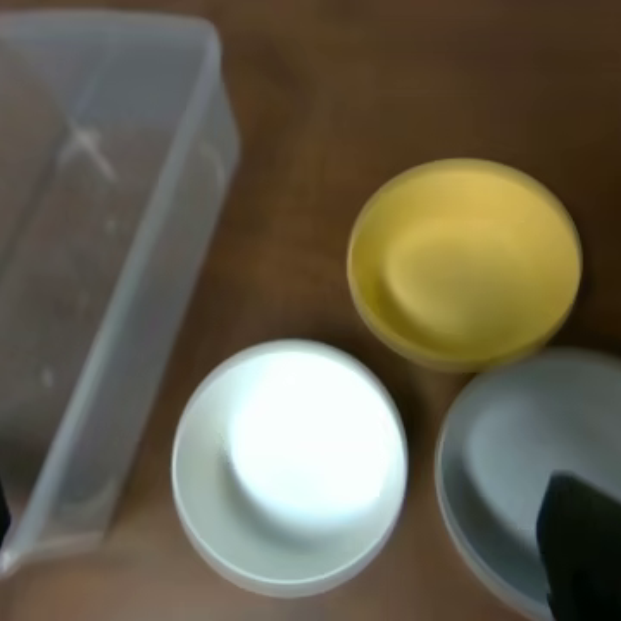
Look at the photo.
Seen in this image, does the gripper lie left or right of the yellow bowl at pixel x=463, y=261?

left

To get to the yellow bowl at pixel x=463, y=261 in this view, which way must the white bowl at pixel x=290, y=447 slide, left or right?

right

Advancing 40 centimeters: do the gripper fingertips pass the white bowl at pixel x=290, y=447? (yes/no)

yes

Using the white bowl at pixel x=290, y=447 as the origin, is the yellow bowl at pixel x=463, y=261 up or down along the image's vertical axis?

up

